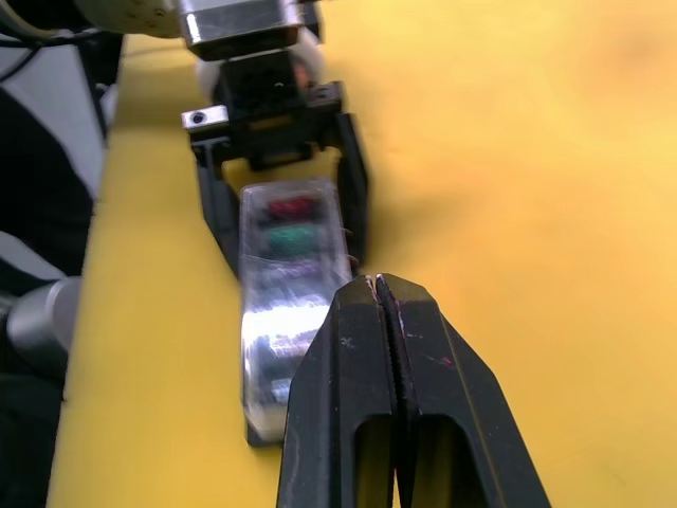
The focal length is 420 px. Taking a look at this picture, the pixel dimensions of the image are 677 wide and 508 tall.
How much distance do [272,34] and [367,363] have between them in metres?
0.128

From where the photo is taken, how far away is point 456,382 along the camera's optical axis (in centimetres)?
6.1

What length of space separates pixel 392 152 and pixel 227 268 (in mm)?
106

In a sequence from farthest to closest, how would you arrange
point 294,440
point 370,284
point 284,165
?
point 284,165 > point 370,284 > point 294,440

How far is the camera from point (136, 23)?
232 millimetres

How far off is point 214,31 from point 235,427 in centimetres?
13.8

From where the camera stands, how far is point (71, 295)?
13.46 inches

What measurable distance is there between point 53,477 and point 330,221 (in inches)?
5.34

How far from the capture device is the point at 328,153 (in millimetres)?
232

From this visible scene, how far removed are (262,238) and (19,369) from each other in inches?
11.04

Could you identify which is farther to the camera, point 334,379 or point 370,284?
point 370,284

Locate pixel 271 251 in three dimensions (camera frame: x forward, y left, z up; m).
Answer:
(0.156, 0.026, 0.001)

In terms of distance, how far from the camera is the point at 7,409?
261mm

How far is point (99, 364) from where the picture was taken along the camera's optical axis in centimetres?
16.7

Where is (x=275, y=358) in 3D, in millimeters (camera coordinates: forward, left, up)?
(133, 21, -34)

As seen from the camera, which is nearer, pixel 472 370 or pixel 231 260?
pixel 472 370

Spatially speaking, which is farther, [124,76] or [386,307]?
[124,76]

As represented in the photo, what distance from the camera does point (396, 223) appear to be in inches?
7.68

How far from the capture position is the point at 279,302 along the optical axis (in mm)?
143

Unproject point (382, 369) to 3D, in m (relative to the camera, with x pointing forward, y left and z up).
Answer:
(0.062, -0.006, -0.018)

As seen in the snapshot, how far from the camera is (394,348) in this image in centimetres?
6.7

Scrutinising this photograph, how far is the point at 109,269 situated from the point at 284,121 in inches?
4.27

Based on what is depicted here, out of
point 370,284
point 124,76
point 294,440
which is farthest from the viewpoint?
point 124,76
